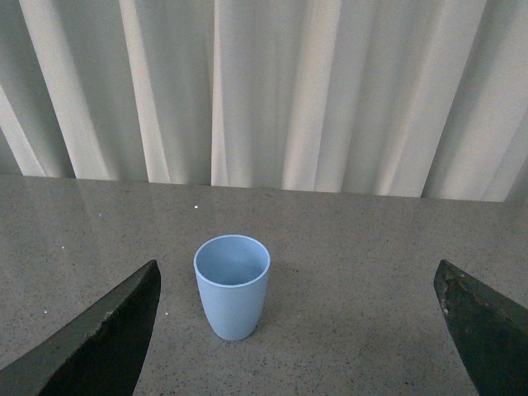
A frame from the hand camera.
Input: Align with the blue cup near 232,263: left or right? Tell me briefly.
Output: For the blue cup near 232,263, it's left.
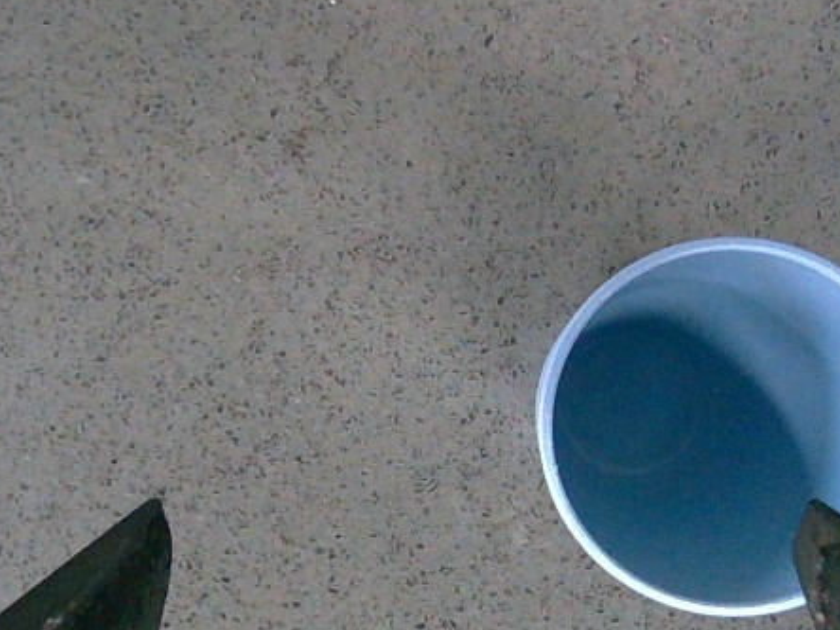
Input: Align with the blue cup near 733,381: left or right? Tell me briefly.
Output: For the blue cup near 733,381, it's right.
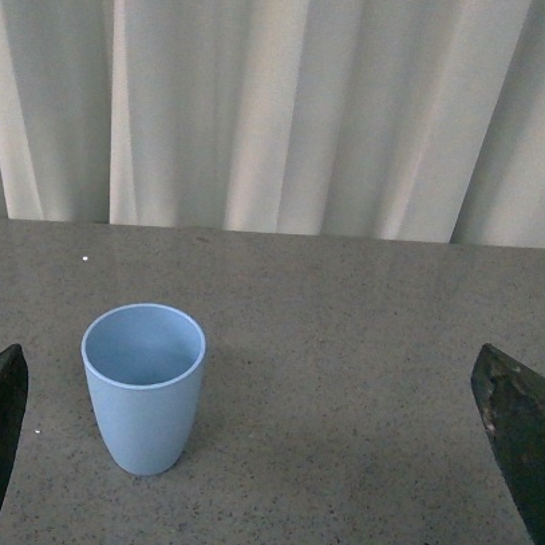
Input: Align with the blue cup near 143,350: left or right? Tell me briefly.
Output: For the blue cup near 143,350, it's left.
